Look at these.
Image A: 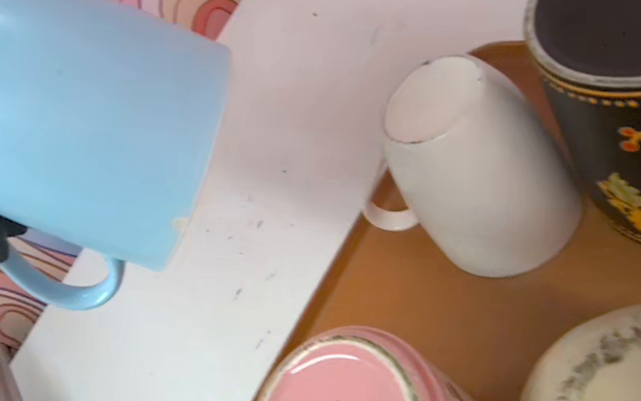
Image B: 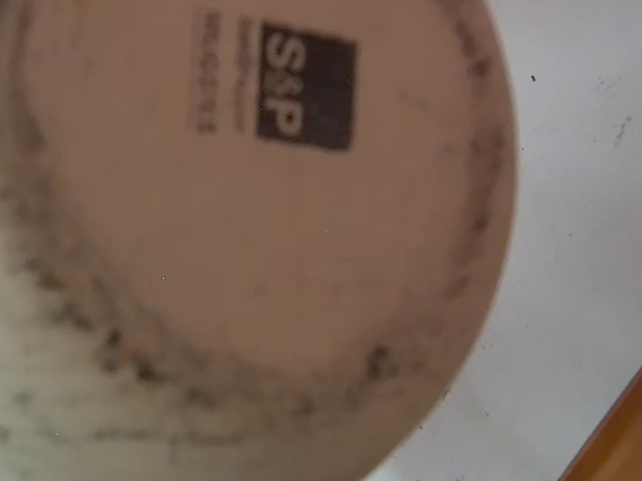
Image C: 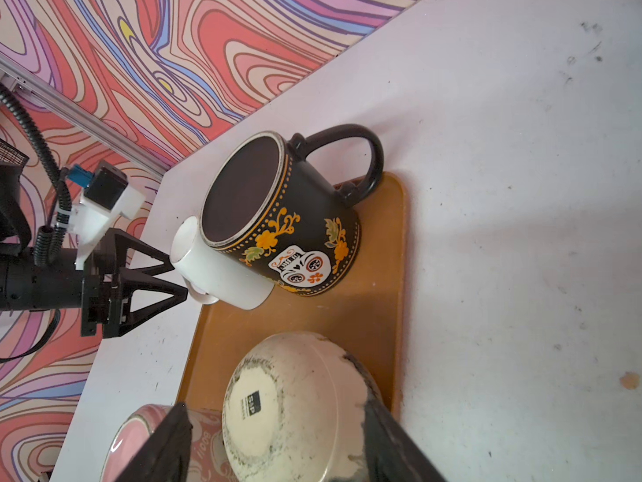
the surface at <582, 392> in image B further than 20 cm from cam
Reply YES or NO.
YES.

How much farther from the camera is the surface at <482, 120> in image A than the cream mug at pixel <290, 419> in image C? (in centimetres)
10.6 cm.

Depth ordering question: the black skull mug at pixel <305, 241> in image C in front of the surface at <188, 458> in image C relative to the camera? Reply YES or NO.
NO.

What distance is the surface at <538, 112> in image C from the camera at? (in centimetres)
24.5 cm.

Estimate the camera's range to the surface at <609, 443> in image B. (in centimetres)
31.2 cm.

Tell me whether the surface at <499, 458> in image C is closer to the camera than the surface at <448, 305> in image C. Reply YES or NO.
YES.

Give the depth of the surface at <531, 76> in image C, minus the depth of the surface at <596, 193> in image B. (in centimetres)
-13.8 cm.

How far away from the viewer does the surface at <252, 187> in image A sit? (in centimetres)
50.6 cm.

